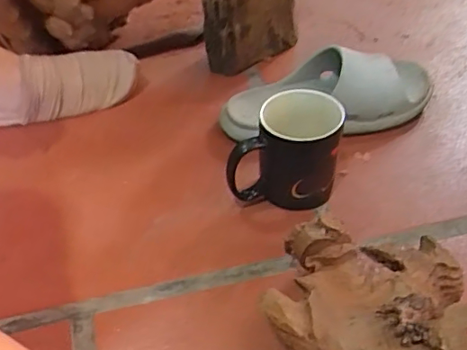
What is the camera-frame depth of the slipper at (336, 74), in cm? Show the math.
Opposite edges: (227, 101), (432, 92)
True size across the line of sight ≈ 24.0 cm
Size in the image = √((432 - 227)² + (101 - 92)²) = 205 px
Focal length ≈ 560 px
Depth = focal length × true size / size in the image = 560 × 24.0 / 205 = 65.6 cm
